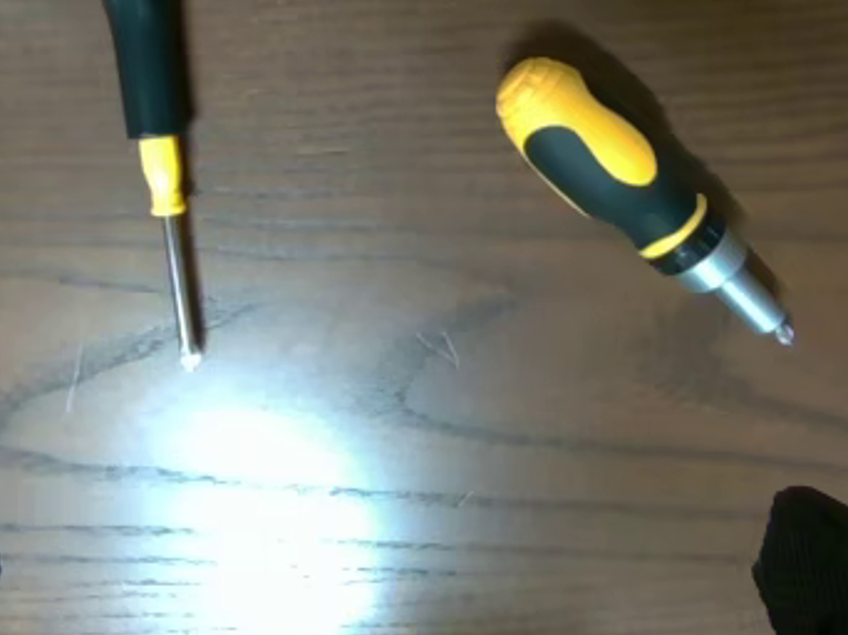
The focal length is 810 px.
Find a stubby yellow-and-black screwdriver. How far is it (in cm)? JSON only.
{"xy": [616, 174], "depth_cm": 21.9}
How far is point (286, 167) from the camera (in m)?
0.25
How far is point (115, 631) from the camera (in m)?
0.28
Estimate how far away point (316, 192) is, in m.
0.25
